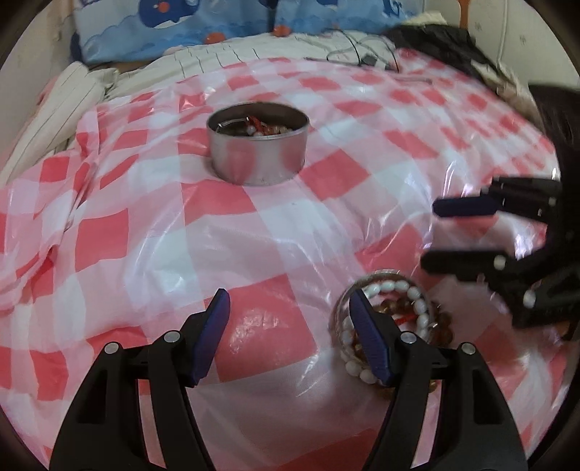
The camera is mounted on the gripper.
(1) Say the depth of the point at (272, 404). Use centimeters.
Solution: roughly 8.8 cm
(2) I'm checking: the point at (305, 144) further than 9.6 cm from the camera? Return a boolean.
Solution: true
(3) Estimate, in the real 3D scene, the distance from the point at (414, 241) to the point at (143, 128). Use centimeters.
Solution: roughly 40.5 cm
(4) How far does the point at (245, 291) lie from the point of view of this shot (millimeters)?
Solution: roughly 132 mm
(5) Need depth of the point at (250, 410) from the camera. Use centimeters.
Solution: roughly 8.5 cm
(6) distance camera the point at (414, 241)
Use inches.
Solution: roughly 6.0 in
